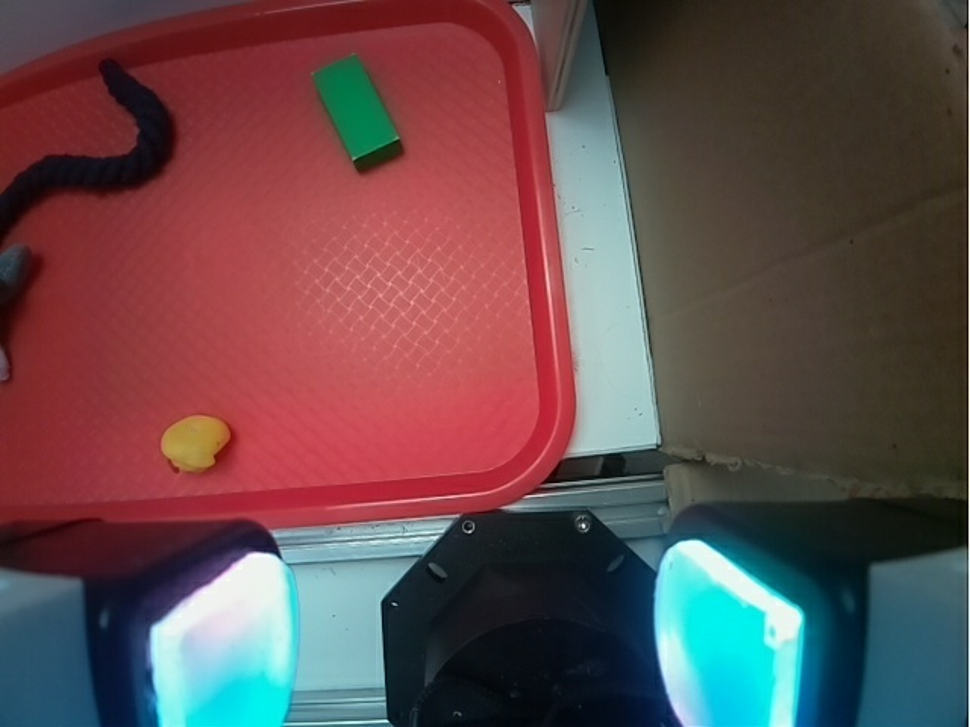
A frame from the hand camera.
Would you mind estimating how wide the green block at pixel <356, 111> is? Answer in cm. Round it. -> 3 centimetres or so.
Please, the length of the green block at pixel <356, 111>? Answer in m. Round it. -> I'd say 0.07 metres.
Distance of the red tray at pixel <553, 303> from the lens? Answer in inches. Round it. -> The depth is 11 inches.
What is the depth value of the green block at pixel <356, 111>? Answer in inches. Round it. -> 11 inches.
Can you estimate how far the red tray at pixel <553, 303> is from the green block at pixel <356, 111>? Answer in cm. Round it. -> 16 centimetres or so.
